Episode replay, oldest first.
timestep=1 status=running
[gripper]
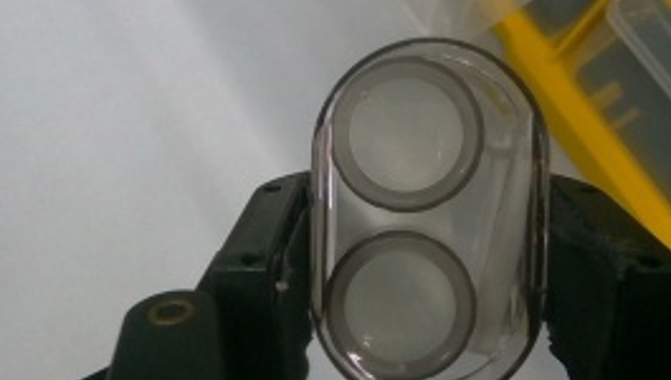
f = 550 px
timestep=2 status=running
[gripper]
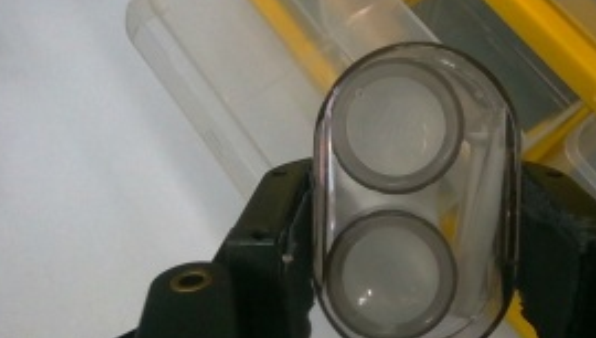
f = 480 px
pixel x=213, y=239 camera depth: 34.2 centimetres
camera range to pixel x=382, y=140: 7.7 centimetres
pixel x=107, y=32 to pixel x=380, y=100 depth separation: 32.9 centimetres
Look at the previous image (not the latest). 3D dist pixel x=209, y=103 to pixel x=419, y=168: 22.4 centimetres
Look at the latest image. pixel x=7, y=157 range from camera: 37.9 centimetres
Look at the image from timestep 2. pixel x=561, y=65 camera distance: 13.2 centimetres
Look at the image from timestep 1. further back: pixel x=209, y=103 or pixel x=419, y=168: pixel x=209, y=103
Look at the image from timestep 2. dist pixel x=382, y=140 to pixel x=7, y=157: 37.5 centimetres
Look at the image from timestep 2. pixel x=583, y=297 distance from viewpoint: 6.4 centimetres
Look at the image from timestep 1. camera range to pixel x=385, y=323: 7.8 centimetres
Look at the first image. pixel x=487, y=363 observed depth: 7.8 centimetres
